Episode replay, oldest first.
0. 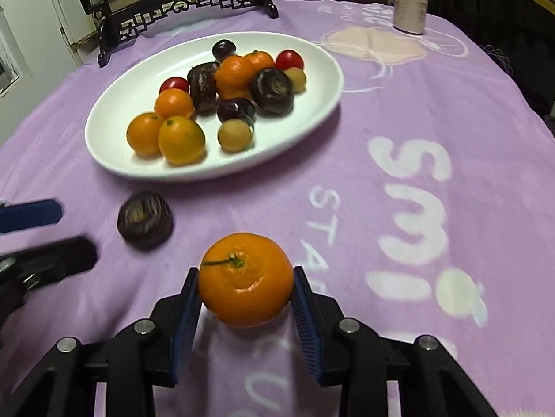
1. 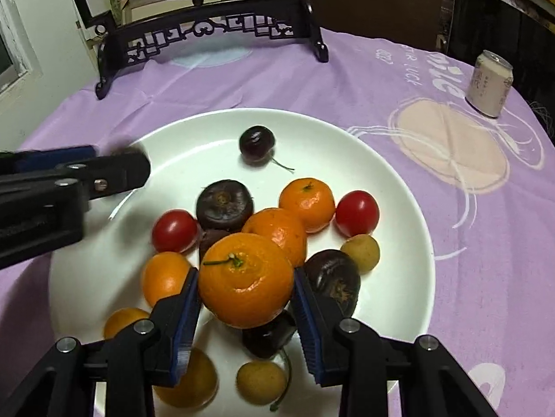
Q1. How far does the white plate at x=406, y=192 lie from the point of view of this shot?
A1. around 0.162 m

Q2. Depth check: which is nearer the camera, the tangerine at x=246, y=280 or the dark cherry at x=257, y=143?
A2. the tangerine

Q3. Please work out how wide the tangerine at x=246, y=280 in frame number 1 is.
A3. around 0.037 m

